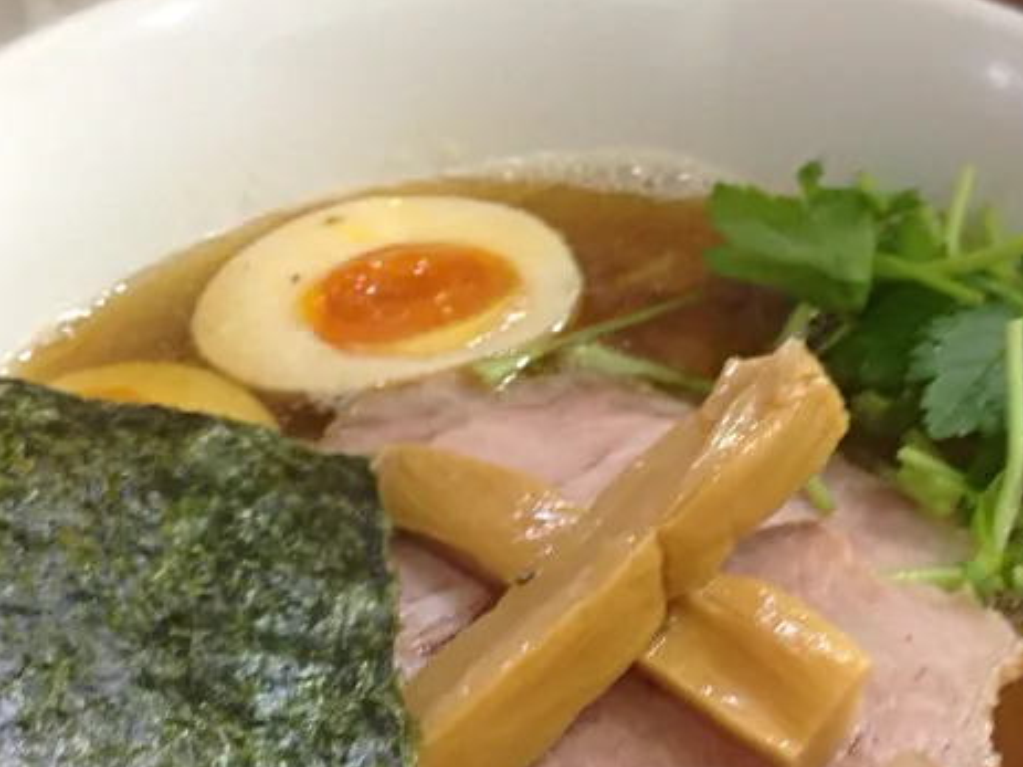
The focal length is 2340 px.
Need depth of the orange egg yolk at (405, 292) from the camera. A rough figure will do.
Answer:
The camera is 334 millimeters from the orange egg yolk at (405, 292).
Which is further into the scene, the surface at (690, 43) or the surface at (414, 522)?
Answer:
The farther one is the surface at (690, 43).
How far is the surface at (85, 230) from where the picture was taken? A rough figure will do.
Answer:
Maybe 323 millimeters.
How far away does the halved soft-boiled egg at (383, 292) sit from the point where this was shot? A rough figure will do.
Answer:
Somewhere near 334 millimeters.
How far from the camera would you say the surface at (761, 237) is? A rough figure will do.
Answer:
That's 312 millimeters.
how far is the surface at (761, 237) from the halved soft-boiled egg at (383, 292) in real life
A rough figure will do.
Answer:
It's about 56 millimeters.
